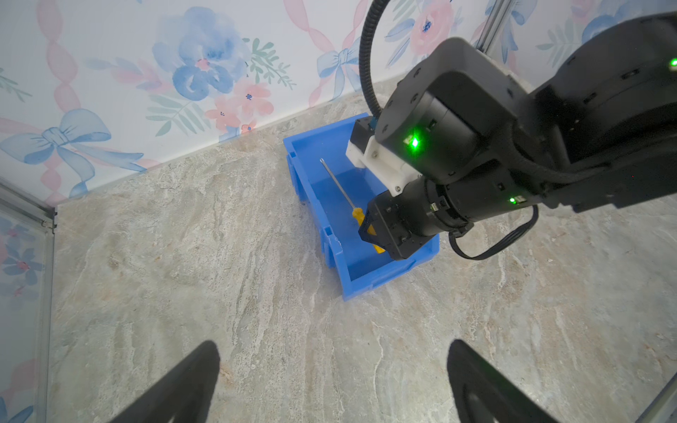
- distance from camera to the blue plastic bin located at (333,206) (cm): 43.4
